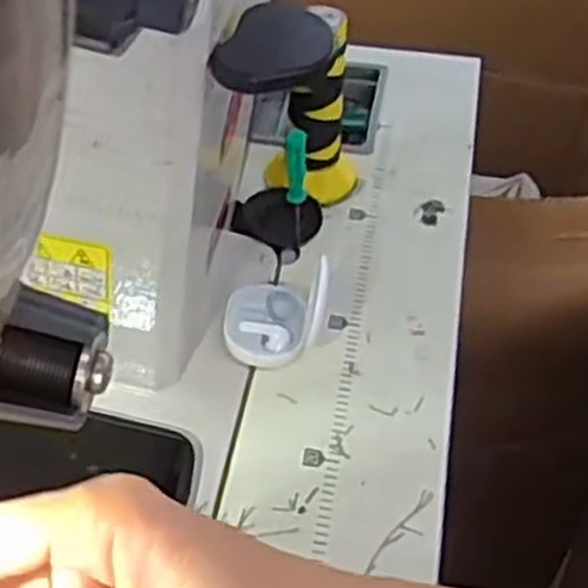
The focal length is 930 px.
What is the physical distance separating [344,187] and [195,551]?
1.398ft

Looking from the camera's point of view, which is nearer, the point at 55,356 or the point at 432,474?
the point at 55,356

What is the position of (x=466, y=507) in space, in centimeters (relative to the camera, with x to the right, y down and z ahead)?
(18.6, 23.2, 100.5)

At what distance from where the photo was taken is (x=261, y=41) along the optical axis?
38.7cm

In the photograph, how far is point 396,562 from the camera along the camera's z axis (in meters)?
0.454

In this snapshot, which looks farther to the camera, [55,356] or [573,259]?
[573,259]

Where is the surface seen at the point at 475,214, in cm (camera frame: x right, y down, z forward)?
(14.1, -6.1, 74.7)

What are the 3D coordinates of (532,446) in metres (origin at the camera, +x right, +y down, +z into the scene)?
(0.243, 0.158, 0.962)

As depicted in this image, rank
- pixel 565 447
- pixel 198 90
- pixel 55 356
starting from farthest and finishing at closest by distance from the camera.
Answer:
pixel 565 447, pixel 198 90, pixel 55 356

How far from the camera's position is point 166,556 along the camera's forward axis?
0.237 meters

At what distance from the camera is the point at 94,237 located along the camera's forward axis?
42.6 cm

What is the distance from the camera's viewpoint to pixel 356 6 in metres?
1.367

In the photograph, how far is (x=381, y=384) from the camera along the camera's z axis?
0.529m

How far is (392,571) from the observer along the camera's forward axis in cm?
45.0

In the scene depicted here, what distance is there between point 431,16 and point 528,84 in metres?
0.180

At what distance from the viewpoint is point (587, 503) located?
1012 millimetres

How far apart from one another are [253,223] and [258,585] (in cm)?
38.9

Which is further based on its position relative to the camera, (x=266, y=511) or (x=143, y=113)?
(x=266, y=511)

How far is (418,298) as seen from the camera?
1.902ft

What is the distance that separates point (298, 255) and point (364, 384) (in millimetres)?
109

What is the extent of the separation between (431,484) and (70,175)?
9.41 inches

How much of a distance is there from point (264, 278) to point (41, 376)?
1.500 feet

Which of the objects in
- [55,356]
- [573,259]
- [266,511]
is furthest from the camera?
[573,259]
